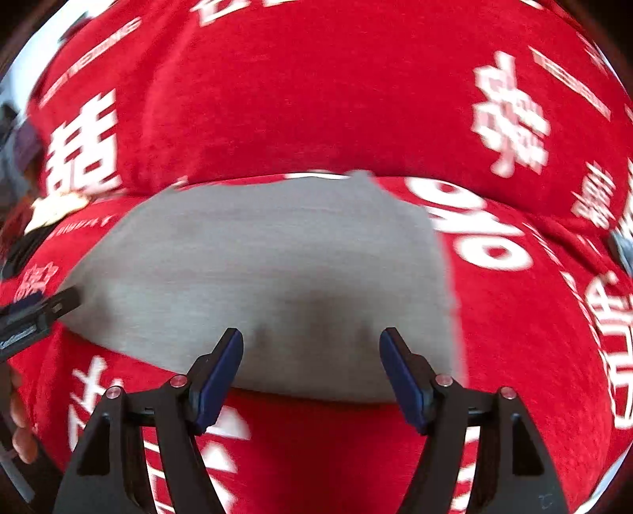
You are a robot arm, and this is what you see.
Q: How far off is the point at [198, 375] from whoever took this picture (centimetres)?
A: 7.6 centimetres.
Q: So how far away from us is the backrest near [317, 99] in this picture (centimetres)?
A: 26.3 centimetres.
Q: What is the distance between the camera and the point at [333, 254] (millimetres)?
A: 203 millimetres.
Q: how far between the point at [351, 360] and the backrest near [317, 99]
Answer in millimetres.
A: 306 millimetres.
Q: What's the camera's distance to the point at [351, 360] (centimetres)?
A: 14.9 centimetres.
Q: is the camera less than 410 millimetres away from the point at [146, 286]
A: Yes.
